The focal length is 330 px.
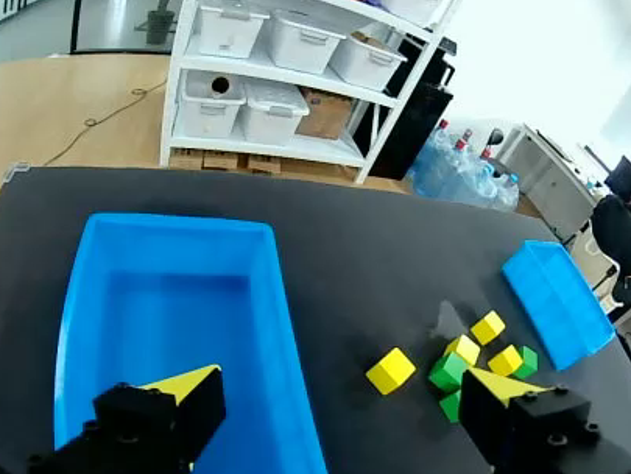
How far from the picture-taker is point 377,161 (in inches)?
75.69

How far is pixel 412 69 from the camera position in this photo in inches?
58.58

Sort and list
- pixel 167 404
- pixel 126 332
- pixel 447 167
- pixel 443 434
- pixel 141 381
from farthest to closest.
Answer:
pixel 447 167 > pixel 443 434 > pixel 126 332 > pixel 141 381 > pixel 167 404

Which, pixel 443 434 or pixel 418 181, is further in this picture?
pixel 418 181

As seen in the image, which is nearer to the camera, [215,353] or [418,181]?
[215,353]

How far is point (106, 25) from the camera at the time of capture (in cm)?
190.8

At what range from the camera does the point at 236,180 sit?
432mm

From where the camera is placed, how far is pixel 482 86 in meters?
1.978

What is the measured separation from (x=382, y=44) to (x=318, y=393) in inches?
63.33

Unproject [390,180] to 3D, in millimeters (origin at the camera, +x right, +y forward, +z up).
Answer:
(475, 2046, 368)

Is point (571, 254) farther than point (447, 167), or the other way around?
point (447, 167)

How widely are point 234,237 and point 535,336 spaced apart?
1.573 feet

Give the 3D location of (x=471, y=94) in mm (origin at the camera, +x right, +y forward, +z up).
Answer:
(1097, 2013, 1045)

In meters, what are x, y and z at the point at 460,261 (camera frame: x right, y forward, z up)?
(0.233, 0.492, -0.038)

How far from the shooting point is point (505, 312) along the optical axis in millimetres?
444

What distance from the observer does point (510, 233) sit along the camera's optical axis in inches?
25.49

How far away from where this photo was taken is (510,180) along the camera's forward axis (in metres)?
1.776

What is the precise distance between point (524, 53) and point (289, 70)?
1828mm

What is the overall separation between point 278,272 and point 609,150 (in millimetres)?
3483

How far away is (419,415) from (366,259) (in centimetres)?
20.4

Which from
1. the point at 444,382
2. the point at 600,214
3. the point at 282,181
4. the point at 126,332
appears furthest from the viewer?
the point at 600,214

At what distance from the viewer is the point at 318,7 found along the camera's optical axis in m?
1.437

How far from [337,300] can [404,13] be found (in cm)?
142.8
